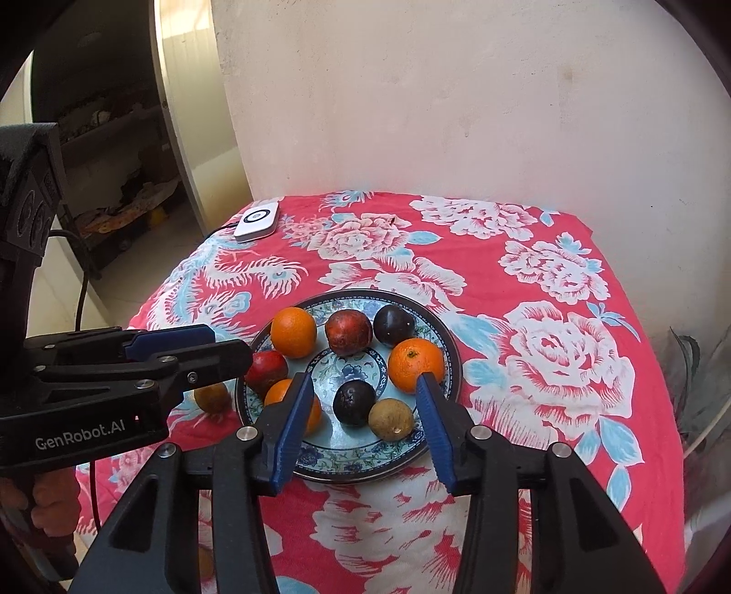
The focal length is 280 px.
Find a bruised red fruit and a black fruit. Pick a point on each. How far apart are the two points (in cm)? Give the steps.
Bruised red fruit: pixel (348, 331), depth ≈ 17.9 cm
Black fruit: pixel (354, 400), depth ≈ 14.8 cm
Gap in the image plane ≈ 3.6 cm
Depth gap = 17.9 − 14.8 = 3.1 cm
Total distance = √(gap in the image plane² + depth gap²) = √(3.6² + 3.1²) = 4.8 cm
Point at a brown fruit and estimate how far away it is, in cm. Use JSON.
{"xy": [211, 399], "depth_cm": 16.2}
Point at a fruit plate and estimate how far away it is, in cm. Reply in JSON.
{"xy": [338, 452], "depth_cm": 14.4}
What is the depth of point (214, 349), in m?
0.117
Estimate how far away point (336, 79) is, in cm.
29.8
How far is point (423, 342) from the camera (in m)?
0.162
